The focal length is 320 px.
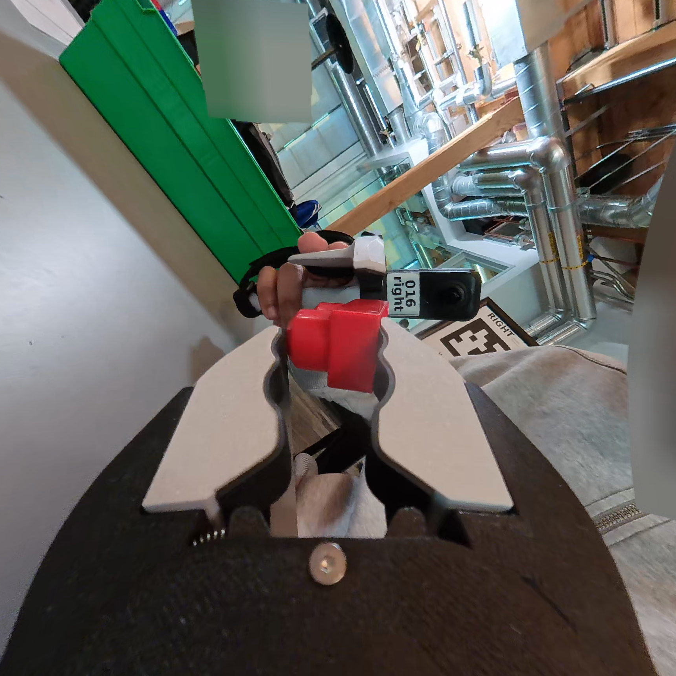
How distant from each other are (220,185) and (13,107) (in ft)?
0.567

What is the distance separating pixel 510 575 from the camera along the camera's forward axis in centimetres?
4.8

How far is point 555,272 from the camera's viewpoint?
2.834 m

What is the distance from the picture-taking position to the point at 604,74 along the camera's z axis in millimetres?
2233

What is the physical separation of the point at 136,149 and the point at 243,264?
15.2 cm

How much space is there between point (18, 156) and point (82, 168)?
0.193 ft

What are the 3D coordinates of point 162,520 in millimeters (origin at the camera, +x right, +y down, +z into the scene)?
(-33, 35, 58)

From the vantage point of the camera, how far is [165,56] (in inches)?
11.78

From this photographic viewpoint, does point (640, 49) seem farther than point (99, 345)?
Yes

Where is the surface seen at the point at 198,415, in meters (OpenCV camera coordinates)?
(-0.037, 0.020, 0.081)

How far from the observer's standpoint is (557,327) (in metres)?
2.960

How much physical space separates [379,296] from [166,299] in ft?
0.516

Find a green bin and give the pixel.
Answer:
(168, 136)

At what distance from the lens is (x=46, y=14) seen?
1.126 ft

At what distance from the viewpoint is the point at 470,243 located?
4183 millimetres

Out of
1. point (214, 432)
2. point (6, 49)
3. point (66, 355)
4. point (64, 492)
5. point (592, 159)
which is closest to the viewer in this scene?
point (214, 432)

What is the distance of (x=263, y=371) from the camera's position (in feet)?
0.318

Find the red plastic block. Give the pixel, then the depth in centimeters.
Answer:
(347,347), 12.6 centimeters

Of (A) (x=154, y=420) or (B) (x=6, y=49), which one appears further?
(B) (x=6, y=49)
